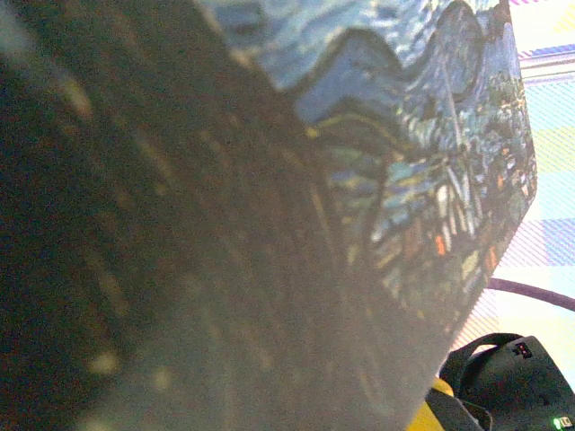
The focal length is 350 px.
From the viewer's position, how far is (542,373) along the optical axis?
19.9cm

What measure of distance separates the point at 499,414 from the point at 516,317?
1.762 feet

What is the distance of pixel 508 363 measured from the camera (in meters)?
0.209

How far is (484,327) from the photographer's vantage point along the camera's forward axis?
2.127ft

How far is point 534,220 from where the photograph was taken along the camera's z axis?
656 millimetres

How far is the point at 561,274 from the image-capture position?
0.630 m

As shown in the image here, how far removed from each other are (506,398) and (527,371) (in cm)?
2.0

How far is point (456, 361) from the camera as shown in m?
0.224

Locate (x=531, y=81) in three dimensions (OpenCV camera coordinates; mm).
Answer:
(497, -271, 697)

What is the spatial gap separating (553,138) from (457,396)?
0.671m

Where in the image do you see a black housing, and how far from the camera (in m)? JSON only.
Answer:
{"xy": [512, 378], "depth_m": 0.205}

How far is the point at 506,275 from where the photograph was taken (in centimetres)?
65.2

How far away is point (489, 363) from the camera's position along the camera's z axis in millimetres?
213

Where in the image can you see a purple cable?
(539, 294)

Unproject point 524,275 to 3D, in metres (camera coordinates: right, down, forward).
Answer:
(0.447, 0.108, 0.645)
